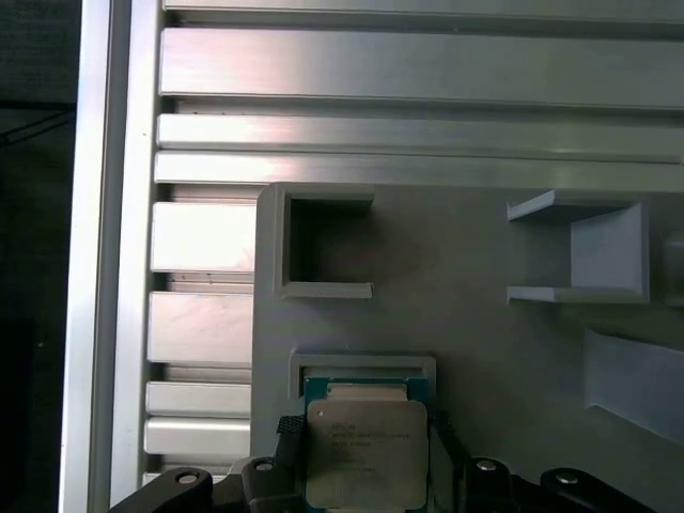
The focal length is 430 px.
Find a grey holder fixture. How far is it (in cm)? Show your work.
Position in the image: (602, 232)
Opposite edges: (528, 246), (648, 246)
Span in pixels = 648 - 528 = 120 px
True span ≈ 4.6 cm
Distance from the camera = focal length * true span / span in pixels = 430 * 4.6 / 120 = 16.5 cm
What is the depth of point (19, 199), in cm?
105.7
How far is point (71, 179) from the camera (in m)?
1.060
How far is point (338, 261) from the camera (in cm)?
18.0
